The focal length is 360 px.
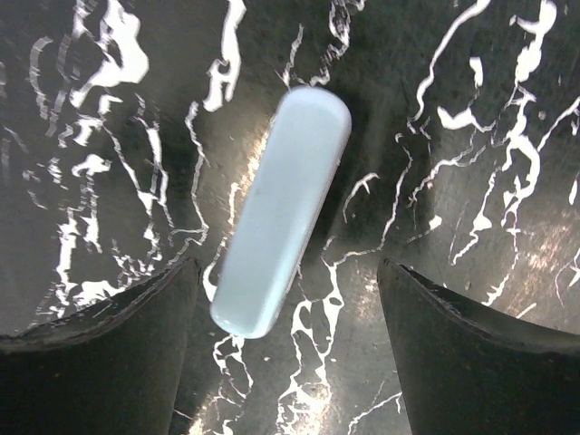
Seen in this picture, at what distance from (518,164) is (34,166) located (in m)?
0.251

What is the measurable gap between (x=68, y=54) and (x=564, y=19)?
22.5 cm

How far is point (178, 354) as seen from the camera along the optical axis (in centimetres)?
12.2

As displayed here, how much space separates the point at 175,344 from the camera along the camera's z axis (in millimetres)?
117

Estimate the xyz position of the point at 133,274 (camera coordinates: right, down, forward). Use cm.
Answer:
(-9.5, 3.1, 20.9)

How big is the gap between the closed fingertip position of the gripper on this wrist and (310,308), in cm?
5.6

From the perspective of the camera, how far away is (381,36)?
15.2 centimetres

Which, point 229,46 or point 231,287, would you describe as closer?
point 231,287

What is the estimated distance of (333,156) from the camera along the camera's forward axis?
135 mm

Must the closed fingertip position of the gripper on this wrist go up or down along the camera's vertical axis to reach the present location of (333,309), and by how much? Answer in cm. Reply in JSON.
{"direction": "down", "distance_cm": 2.9}

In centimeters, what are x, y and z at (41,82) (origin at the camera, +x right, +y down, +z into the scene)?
(-13.3, -7.3, 18.4)

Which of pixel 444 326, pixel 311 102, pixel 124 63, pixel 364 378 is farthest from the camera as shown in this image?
pixel 364 378

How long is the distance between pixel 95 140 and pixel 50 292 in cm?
10.8

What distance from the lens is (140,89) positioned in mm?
177

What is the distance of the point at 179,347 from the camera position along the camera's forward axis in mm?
123

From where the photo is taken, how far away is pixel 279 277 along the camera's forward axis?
140mm

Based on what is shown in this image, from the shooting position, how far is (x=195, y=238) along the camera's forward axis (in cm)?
19.5

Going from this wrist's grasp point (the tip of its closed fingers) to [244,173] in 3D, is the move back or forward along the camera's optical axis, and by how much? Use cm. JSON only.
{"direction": "forward", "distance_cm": 3.1}

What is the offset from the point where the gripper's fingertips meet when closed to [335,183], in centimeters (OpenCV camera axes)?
(2.2, -3.8, 2.4)

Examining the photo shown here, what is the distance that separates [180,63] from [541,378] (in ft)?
0.586

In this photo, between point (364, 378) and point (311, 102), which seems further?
point (364, 378)

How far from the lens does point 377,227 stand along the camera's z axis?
0.579ft

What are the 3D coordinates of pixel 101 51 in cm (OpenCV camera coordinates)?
(-9.5, -8.4, 17.4)

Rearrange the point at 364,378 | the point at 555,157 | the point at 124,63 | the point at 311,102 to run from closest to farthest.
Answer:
the point at 311,102, the point at 555,157, the point at 124,63, the point at 364,378

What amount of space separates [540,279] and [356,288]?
8.8 centimetres

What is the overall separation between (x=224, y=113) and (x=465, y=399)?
0.151 meters
